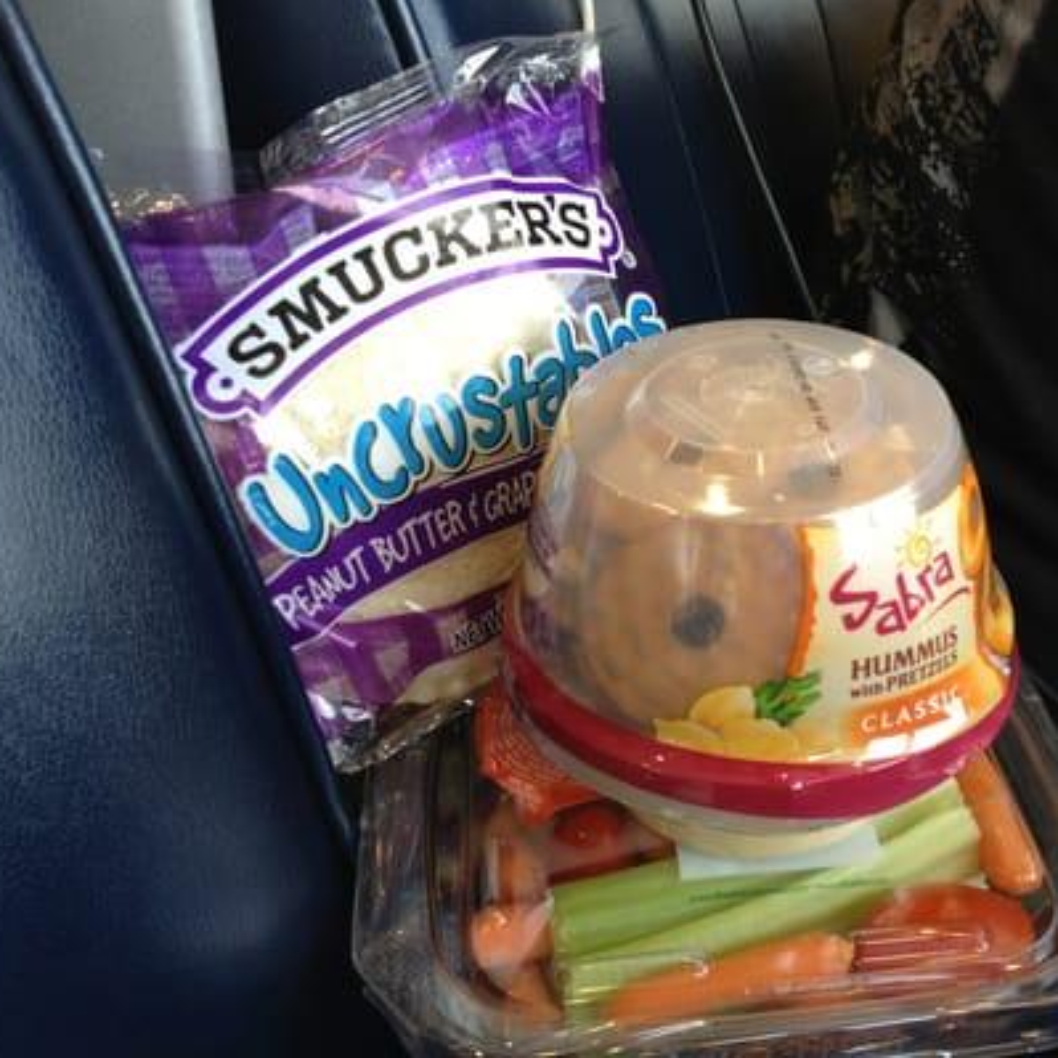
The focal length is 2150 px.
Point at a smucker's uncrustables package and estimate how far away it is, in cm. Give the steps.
Pixel: (404, 359)
Edges: (335, 757), (468, 51)
Size in the image = sqrt((468 - 335)^2 + (757 - 51)^2) = 718 px
Real size ≈ 15.9 cm
Distance = focal length * real size / size in the image = 2150 * 15.9 / 718 = 47.6 cm
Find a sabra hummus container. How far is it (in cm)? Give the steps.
Pixel: (762, 587)
Edges: (741, 322), (778, 852)
Size in the image = sqrt((778 - 741)^2 + (852 - 322)^2) = 531 px
Real size ≈ 10.8 cm
Distance = focal length * real size / size in the image = 2150 * 10.8 / 531 = 43.7 cm
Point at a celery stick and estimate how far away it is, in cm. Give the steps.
Pixel: (786, 908)
Edges: (563, 987), (977, 839)
Size in the image = sqrt((977 - 563)^2 + (987 - 839)^2) = 440 px
Real size ≈ 9.5 cm
Distance = focal length * real size / size in the image = 2150 * 9.5 / 440 = 46.4 cm
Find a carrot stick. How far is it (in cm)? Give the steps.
Pixel: (733, 979)
Edges: (605, 1011), (852, 950)
Size in the image = sqrt((852 - 605)^2 + (1011 - 950)^2) = 254 px
Real size ≈ 5.4 cm
Distance = focal length * real size / size in the image = 2150 * 5.4 / 254 = 45.7 cm
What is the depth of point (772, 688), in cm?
42.8
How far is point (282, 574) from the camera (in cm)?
46.7
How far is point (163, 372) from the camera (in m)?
0.44
